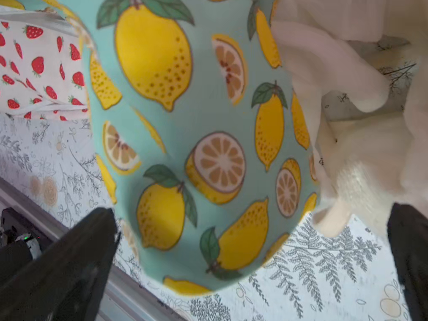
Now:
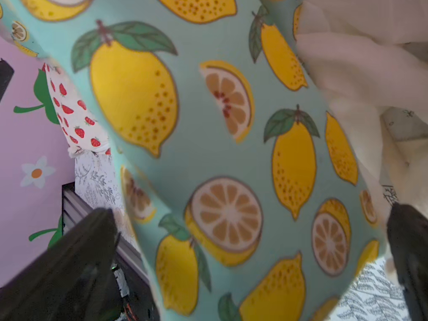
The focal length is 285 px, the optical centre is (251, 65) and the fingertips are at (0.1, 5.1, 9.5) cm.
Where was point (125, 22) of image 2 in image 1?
out of view
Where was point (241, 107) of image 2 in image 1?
[238, 76]
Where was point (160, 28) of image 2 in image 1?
out of view
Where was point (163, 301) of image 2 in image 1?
[141, 241]
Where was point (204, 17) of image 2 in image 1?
out of view
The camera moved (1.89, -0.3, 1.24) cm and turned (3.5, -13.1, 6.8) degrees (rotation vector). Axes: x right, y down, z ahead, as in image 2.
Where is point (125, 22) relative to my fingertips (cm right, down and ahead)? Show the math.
In image 1: out of view, so can't triangulate
Depth by eye ≈ 7.5 cm
Right of the camera = (x − centre x) × depth ÷ focal length = (125 − 251) × 7.5 ÷ 285 = -3.3 cm
Down from the camera = (y − centre y) × depth ÷ focal length = (22 − 65) × 7.5 ÷ 285 = -1.1 cm
Offset = (right, down, depth) − fingertips = (-3.3, -1.1, 7.5) − (0.1, 5.1, 9.5) = (-3.4, -6.2, -2.0) cm
Is that point where the fingertips would close? no
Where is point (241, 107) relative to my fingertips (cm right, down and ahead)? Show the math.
In image 1: (238, 76)
Lens distortion: small
With the camera's turn undone = (238, 76) rotated by (-3.5, 13.1, -6.8) degrees = (306, 91)
Disparity in x = 306 − 241 = 65 px
Pixels from centre = 306 − 251 = 55 px
Depth = (focal length × move right − pixels from centre × move ahead) ÷ disparity = (285 × 1.89 − 55 × 1.24) ÷ 65 = (538.65 − 68.2) ÷ 65 = 470.45 ÷ 65 = 7.2 cm
Right of the camera = (x − centre x) × depth ÷ focal length = (241 − 251) × 7.2 ÷ 285 = -0.3 cm
Down from the camera = (y − centre y) × depth ÷ focal length = (107 − 65) × 7.2 ÷ 285 = 1.1 cm
Offset = (right, down, depth) − fingertips = (-0.3, 1.1, 7.2) − (0.1, 5.1, 9.5) = (-0.4, -4.0, -2.3) cm
Is that point where the fingertips would close? no
